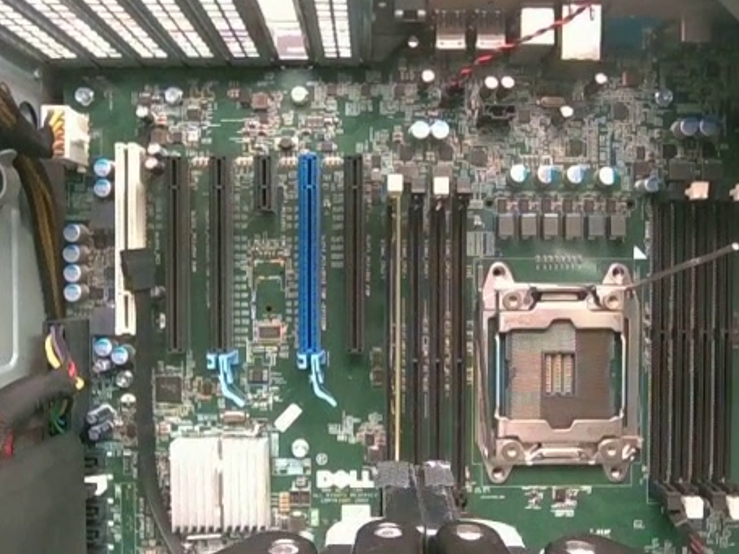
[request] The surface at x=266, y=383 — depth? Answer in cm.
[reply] 30.1 cm
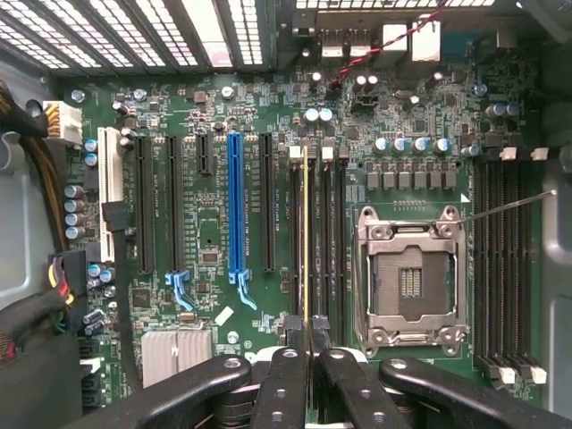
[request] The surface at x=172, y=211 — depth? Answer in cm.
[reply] 23.0 cm
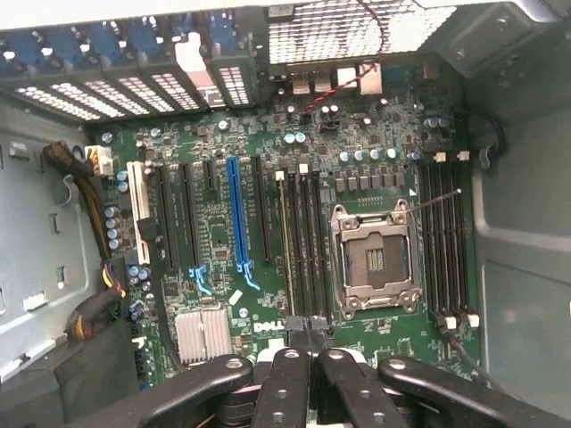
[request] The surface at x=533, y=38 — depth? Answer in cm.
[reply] 19.3 cm
